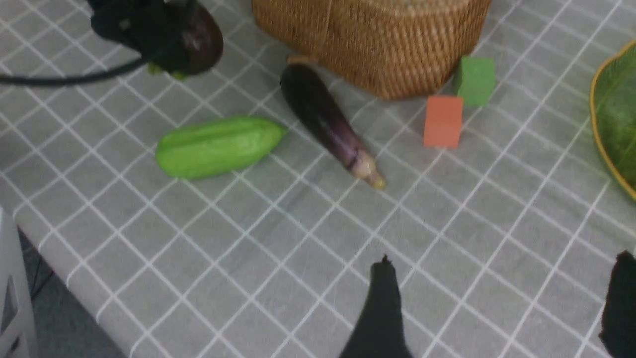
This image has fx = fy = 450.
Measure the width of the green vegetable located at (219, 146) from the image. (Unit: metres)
Roughly 0.051 metres
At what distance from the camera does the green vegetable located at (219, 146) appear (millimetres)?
Roughly 432 millimetres
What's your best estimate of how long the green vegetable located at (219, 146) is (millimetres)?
Roughly 130 millimetres
